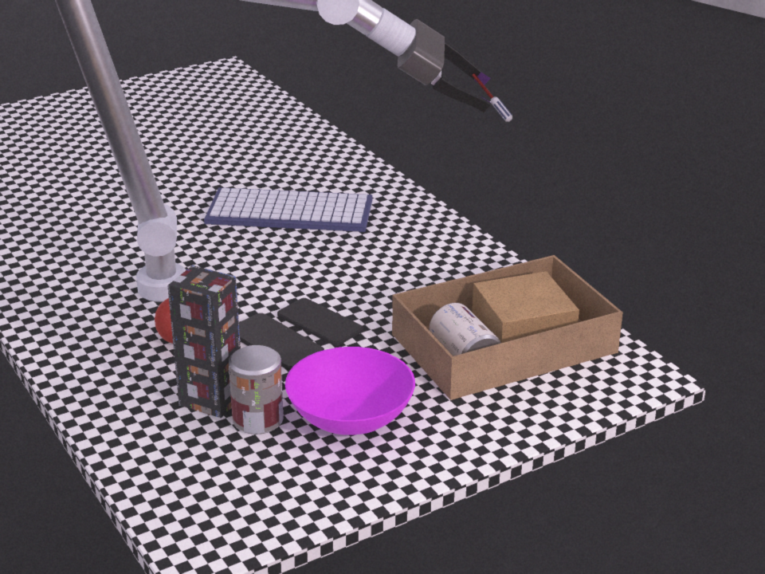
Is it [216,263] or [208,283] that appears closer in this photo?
[208,283]

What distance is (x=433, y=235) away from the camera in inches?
94.17

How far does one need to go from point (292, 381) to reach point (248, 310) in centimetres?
29.4

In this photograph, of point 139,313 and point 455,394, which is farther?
point 139,313

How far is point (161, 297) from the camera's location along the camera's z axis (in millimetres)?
2181

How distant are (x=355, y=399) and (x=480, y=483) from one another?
250 mm

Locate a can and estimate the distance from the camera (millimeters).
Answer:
(460, 330), 1982 millimeters

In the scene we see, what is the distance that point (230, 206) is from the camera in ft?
8.05

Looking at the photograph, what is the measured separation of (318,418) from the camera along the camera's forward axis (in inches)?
71.43

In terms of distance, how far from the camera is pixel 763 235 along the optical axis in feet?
12.34

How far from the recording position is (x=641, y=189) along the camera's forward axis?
13.179 feet

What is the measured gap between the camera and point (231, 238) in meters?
2.38

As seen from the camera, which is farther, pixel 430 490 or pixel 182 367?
pixel 182 367

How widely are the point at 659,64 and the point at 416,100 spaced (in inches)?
38.96

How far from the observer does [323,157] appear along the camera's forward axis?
8.791ft

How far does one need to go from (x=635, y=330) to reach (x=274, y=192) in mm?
1220

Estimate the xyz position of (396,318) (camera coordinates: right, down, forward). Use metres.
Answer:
(0.022, 0.050, 2.073)

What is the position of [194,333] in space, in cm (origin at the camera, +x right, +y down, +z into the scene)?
(-26.6, 6.6, 185.1)
